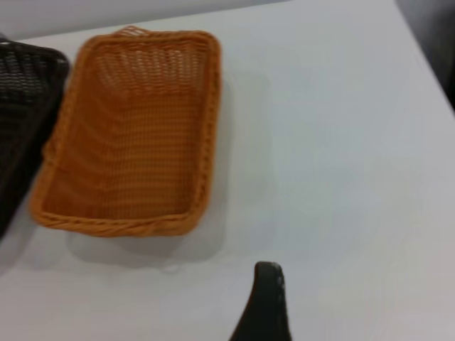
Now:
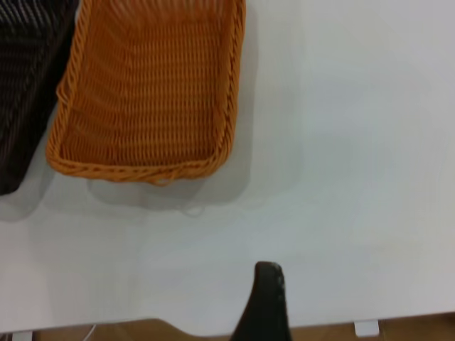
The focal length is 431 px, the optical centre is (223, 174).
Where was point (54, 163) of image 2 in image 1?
[36, 216]
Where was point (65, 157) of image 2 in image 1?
[47, 210]
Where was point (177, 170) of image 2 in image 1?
[155, 223]
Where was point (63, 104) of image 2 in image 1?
[49, 162]
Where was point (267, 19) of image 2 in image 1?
[241, 94]
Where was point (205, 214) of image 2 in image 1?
[180, 270]
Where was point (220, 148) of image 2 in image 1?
[197, 204]
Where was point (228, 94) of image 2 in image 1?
[205, 155]
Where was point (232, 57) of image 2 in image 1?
[209, 124]
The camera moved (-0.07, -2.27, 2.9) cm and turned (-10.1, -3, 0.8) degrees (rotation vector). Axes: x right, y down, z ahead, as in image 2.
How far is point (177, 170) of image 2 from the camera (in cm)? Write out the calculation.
In image 1: (155, 223)
Lens distortion: small
Without the rotation = (155, 223) rotated by (10.1, 3, -0.8) degrees = (178, 147)
Disparity in y = 147 - 170 = -23 px
Pixels from centre = 147 - 174 = -27 px
Depth = (focal length * move down - pixels from centre * move ahead) / disparity = (431 * (-2.27) - (-27) * 2.9) / (-23) = (-978.37 - (-78.3)) / (-23) = -900.07 / (-23) = 39.1 cm
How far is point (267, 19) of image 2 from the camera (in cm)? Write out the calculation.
In image 1: (241, 94)
Lens distortion: small
Without the rotation = (241, 94) rotated by (10.1, 3, -0.8) degrees = (263, 11)
Disparity in y = 11 - 19 = -8 px, too small to triangulate
Estimated depth: about 57.0 cm
